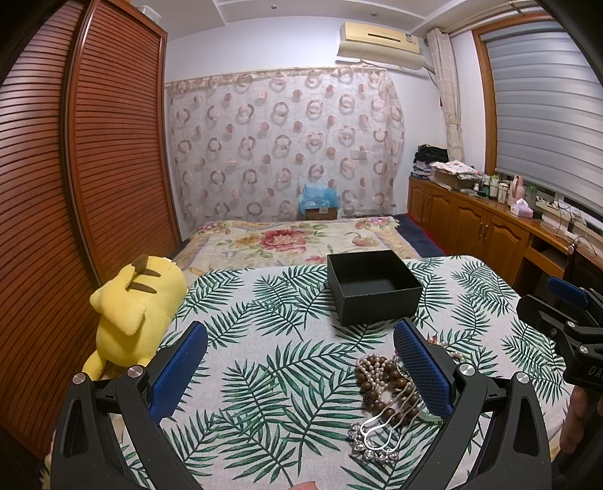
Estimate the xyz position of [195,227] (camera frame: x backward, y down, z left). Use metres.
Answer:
(-2.235, -0.307, 1.101)

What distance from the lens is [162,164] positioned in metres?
1.080

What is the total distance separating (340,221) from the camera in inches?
59.55

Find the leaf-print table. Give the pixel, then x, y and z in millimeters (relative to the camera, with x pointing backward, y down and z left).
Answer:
(264, 377), at (-256, 149, 45)

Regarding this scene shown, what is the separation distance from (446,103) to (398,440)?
8.386 feet

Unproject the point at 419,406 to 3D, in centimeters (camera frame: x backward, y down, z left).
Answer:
(-19.8, 17.1, -13.5)

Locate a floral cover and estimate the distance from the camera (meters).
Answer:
[286, 241], 1.314 meters

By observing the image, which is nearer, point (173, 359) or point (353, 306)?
point (173, 359)

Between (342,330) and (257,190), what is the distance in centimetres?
201.9

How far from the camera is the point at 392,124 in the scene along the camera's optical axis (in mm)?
1907

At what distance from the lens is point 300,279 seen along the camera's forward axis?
1.470 ft

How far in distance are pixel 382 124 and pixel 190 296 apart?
2265 millimetres

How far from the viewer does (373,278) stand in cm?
43.2

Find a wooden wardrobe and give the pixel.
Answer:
(75, 189)

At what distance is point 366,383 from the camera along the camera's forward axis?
228mm

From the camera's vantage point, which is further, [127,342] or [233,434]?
[127,342]

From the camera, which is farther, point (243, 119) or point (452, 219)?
point (243, 119)

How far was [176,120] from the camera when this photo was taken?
5.678 ft

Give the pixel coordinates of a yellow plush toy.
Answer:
(132,320)

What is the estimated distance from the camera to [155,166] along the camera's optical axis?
100.7 cm

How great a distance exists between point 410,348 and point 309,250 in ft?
3.686
